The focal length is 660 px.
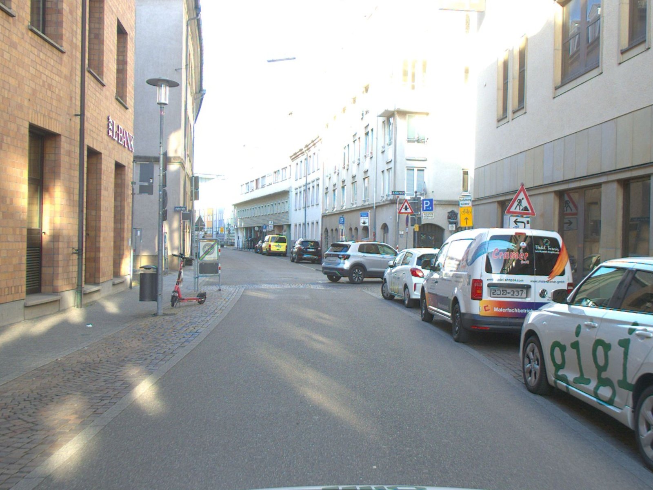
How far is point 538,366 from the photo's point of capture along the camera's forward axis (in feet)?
23.0

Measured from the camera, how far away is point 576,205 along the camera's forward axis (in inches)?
647

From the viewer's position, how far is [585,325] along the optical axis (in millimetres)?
5954

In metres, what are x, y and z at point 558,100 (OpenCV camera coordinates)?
(5.52, -3.28, 15.55)

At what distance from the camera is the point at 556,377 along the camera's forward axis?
6704 millimetres

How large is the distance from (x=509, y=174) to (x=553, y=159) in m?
3.11

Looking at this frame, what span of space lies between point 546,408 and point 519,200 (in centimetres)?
1077

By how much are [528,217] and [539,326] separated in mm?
9899

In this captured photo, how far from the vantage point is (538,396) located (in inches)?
269

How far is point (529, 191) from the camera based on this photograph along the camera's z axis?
53.7 feet

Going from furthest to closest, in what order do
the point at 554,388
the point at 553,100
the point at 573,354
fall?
1. the point at 553,100
2. the point at 554,388
3. the point at 573,354

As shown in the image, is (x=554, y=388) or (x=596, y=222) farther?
(x=596, y=222)

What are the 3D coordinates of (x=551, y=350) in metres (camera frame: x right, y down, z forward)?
(2.30, 1.03, 6.67)

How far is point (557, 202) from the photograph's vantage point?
52.0 ft

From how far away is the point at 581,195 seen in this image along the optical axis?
16.2 m

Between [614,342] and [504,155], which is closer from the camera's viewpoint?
[614,342]

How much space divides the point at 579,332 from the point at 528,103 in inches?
477

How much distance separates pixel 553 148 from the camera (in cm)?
1587

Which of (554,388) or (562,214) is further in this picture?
(562,214)

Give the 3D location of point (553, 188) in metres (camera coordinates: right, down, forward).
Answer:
(5.50, -1.31, 15.84)

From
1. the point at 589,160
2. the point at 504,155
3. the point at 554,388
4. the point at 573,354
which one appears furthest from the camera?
the point at 504,155

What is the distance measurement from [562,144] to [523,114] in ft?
9.24

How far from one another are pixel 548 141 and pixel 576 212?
1865mm
